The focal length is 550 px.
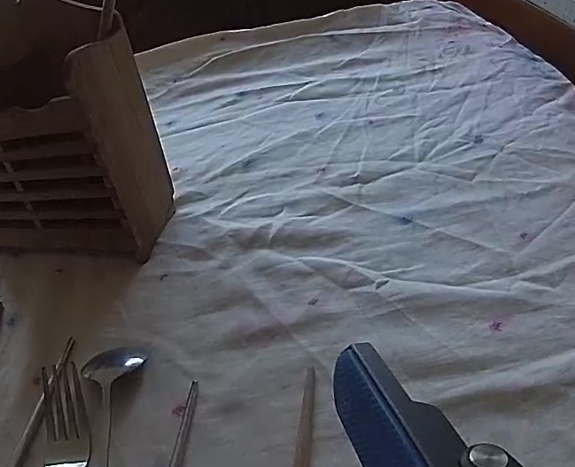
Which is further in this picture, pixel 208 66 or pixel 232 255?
pixel 208 66

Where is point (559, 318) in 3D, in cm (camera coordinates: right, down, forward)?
(13.6, 4.2, 24.2)

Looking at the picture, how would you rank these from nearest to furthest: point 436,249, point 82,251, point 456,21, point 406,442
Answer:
point 406,442
point 436,249
point 82,251
point 456,21

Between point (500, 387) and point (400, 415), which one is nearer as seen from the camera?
point (400, 415)

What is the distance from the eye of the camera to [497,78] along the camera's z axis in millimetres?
435

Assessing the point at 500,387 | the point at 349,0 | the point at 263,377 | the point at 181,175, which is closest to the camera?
the point at 500,387

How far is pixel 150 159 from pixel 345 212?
0.13 m

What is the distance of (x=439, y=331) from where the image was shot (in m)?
0.26

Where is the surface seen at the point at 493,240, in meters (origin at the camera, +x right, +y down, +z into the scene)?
(0.117, 0.005, 0.294)

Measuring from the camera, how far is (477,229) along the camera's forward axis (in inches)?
11.96

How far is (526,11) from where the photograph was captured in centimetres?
53.6

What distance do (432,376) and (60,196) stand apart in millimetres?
237

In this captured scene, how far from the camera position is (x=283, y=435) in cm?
22.7

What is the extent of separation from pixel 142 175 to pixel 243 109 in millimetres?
179

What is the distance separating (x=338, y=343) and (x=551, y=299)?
0.11 meters

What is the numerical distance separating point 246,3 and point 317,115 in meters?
0.92

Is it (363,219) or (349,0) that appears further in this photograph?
(349,0)

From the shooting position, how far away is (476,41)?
1.627 feet

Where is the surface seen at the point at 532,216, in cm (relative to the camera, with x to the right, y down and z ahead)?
(14.7, -0.8, 30.2)

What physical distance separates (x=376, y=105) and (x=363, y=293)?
210 mm

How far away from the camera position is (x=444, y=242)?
0.990 ft

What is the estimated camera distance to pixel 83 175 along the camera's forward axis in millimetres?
301

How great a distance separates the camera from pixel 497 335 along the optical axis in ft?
0.81
